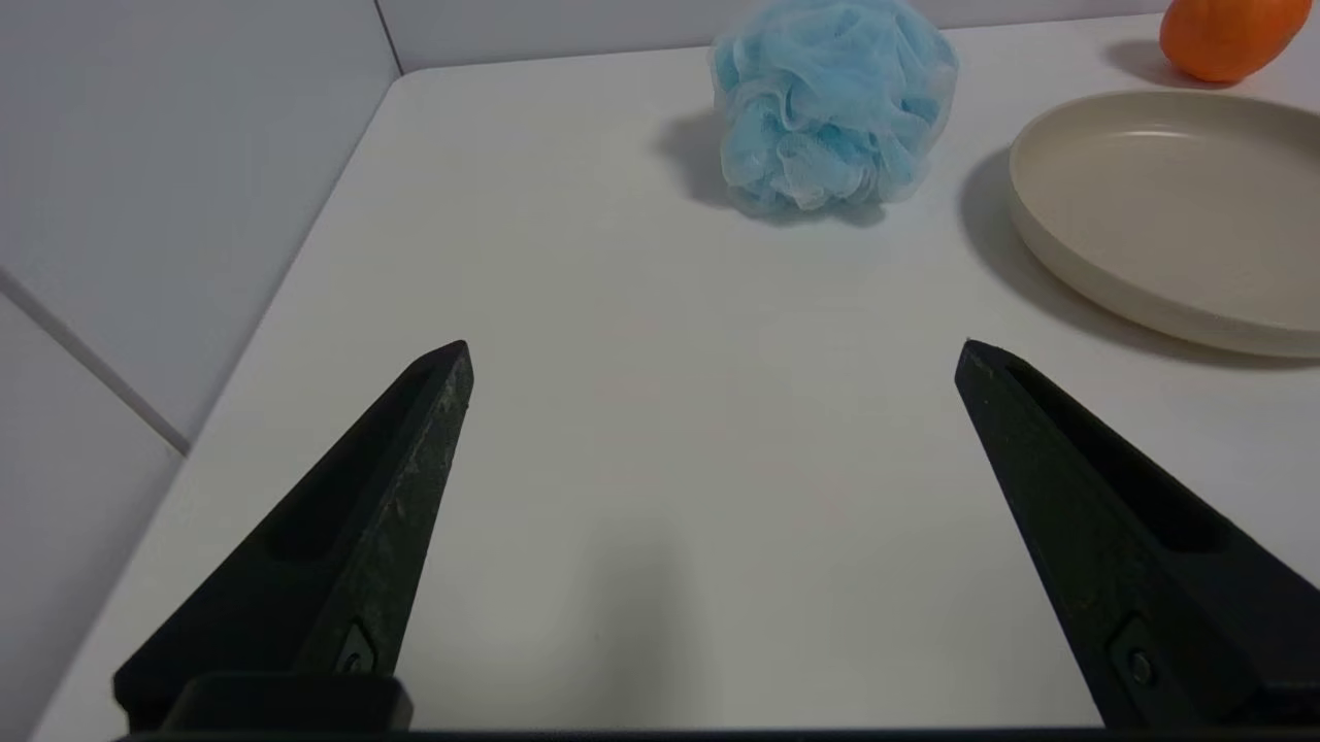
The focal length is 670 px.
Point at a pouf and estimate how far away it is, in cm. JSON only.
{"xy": [830, 106], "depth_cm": 32.9}
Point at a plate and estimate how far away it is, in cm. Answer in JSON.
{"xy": [1166, 206], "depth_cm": 36.0}
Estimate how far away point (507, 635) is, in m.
0.248
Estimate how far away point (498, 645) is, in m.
0.246
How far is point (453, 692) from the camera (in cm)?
23.7
